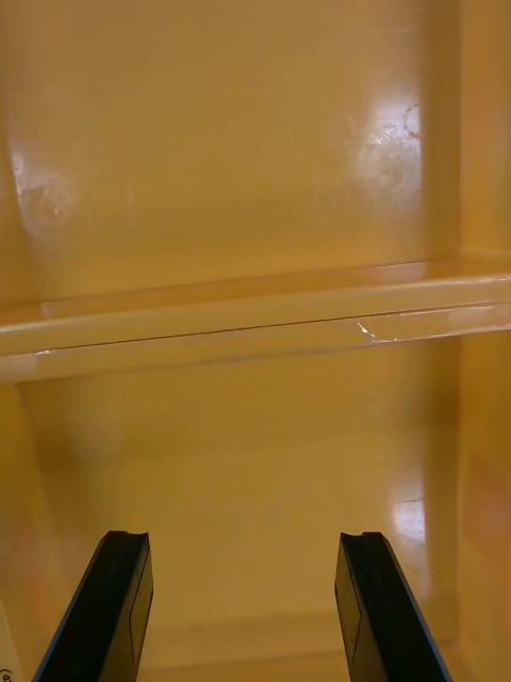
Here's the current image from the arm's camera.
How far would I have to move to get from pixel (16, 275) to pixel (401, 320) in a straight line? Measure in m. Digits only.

0.234

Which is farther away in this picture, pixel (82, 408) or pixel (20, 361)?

pixel (82, 408)

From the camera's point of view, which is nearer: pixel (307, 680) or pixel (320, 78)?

pixel (320, 78)

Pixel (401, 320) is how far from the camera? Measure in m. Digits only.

0.215

